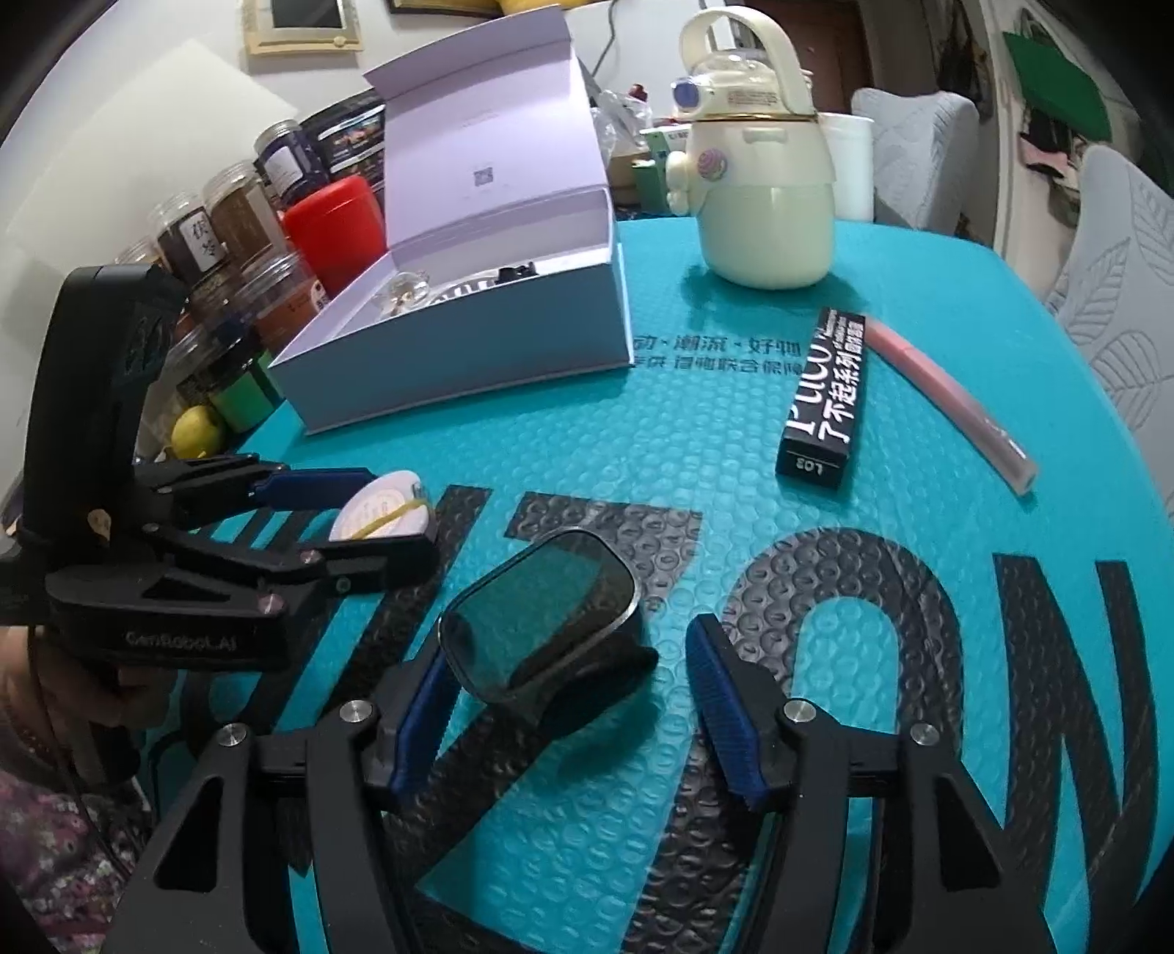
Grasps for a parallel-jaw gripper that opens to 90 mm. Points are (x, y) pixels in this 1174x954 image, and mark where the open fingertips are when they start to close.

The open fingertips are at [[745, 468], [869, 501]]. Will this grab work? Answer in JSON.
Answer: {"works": false, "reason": "off_balance"}

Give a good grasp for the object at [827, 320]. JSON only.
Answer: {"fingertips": [[781, 378], [880, 401]]}

